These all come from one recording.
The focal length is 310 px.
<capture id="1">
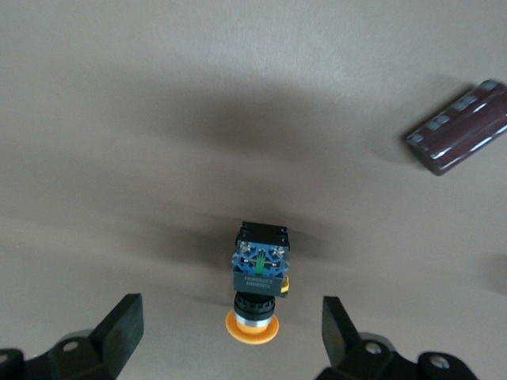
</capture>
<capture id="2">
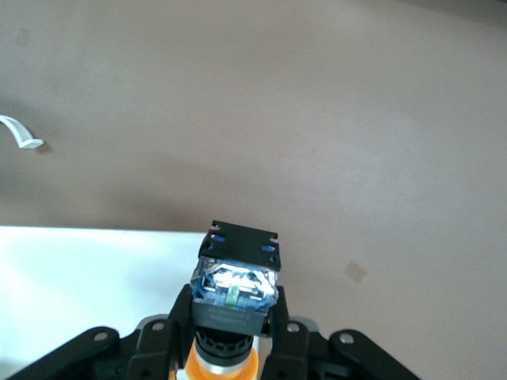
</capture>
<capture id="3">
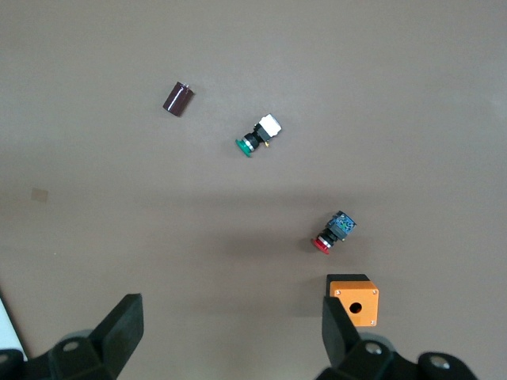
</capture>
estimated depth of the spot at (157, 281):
59.5 cm
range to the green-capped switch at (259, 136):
52.3 cm
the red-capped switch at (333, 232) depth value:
54.8 cm
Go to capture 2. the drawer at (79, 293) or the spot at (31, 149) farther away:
the spot at (31, 149)
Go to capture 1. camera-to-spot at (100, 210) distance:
22.2 cm
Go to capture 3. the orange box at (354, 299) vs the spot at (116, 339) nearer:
the spot at (116, 339)
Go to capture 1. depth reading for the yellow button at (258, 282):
20.3 cm
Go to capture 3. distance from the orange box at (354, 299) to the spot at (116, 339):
48.6 cm
